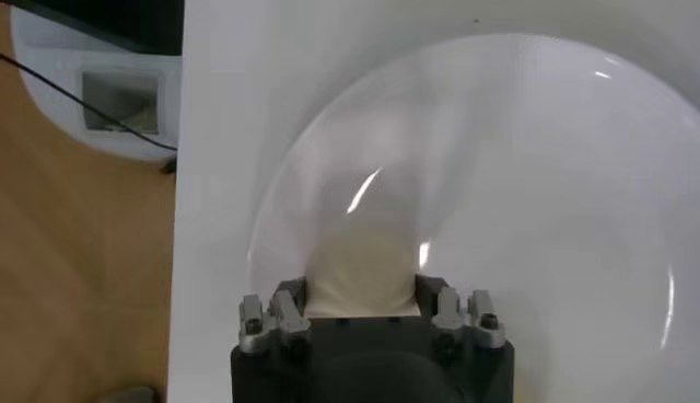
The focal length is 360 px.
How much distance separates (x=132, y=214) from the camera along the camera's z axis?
1.078m

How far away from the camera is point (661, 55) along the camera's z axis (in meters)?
0.245

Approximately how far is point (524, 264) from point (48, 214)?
1331 mm

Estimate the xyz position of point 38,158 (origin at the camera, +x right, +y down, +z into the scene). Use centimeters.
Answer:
(-94.6, -14.2, 107.8)

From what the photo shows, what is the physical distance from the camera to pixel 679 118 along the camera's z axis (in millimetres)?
223

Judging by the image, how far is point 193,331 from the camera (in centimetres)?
25.6

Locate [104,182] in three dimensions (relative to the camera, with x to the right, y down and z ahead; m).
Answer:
(-0.747, -0.070, 1.077)

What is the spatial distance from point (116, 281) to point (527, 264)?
1.198 m

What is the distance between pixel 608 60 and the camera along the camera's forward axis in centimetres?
22.2

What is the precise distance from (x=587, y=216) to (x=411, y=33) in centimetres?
17.2

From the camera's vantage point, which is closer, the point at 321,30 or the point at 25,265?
the point at 321,30

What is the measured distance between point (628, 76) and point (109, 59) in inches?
36.29

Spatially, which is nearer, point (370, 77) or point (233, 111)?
point (370, 77)

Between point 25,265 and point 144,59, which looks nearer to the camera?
point 144,59

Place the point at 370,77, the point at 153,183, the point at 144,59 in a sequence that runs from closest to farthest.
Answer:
the point at 370,77 < the point at 144,59 < the point at 153,183

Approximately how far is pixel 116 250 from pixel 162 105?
1.764ft

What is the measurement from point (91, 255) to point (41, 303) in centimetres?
21.5

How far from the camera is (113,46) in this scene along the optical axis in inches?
30.36

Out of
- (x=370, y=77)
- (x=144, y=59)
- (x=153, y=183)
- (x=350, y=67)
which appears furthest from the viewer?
(x=153, y=183)

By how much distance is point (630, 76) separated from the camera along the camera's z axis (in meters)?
0.223

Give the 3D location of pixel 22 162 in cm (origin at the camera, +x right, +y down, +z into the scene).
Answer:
(-99.5, -12.9, 107.9)

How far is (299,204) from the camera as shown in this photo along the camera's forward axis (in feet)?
0.768

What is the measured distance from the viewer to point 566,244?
9.56 inches
